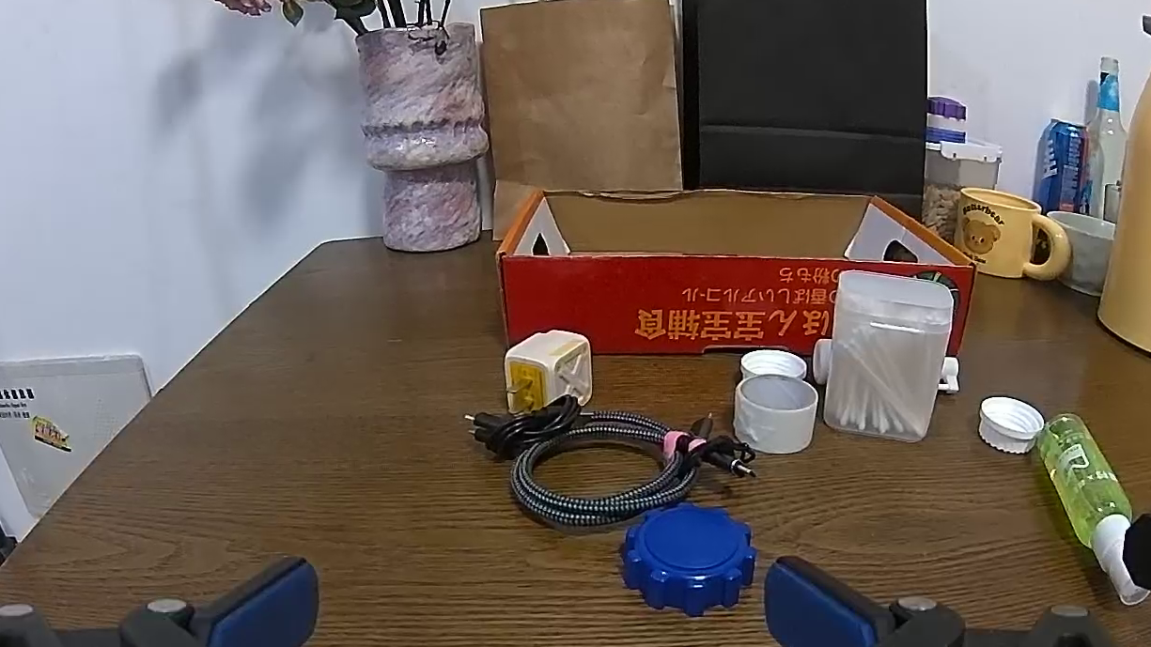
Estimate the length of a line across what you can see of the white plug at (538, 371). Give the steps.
Real span ≈ 5.0 cm
Endpoints: (504, 376), (591, 364)
Span in the image = √((591 − 504)² + (376 − 364)²) = 88 px
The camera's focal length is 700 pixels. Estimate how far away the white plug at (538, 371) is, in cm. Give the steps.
Distance = focal length × real span ÷ span in the image = 700 × 5.0 ÷ 88 = 39.8 cm
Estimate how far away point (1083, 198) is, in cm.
69.9
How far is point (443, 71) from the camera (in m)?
0.642
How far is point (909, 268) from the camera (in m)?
0.418
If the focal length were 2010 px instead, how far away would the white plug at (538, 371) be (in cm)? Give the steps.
Distance = focal length × real span ÷ span in the image = 2010 × 5.0 ÷ 88 = 114.2 cm
